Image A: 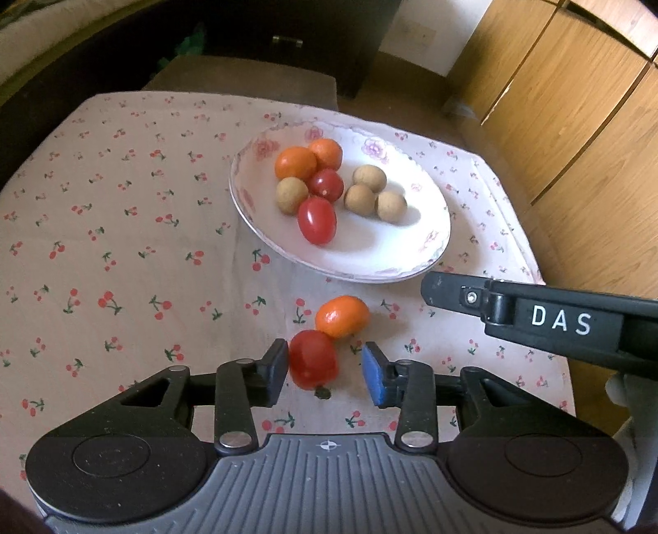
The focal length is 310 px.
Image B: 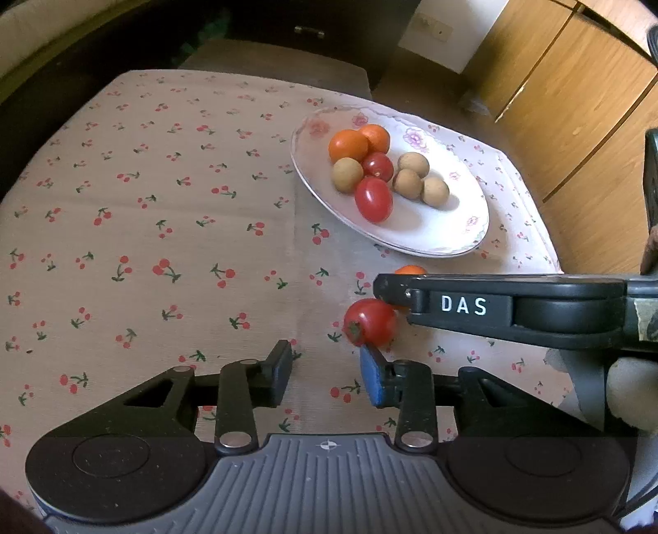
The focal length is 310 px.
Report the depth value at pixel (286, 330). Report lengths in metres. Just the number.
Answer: 0.183
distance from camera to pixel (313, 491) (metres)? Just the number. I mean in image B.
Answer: 0.046
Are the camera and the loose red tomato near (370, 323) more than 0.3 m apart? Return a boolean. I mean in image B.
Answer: False
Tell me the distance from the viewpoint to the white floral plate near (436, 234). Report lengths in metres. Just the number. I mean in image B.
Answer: 0.253
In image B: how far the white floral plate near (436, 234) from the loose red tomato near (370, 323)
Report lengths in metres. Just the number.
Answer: 0.123
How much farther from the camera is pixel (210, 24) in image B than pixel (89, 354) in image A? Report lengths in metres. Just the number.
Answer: 0.445
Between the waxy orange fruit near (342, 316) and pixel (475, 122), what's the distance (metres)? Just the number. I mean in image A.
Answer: 1.173
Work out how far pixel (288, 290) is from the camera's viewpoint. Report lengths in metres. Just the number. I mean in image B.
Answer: 0.196
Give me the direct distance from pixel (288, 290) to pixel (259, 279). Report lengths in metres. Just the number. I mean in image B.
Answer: 0.020
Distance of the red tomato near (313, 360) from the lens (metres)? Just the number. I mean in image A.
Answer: 0.161
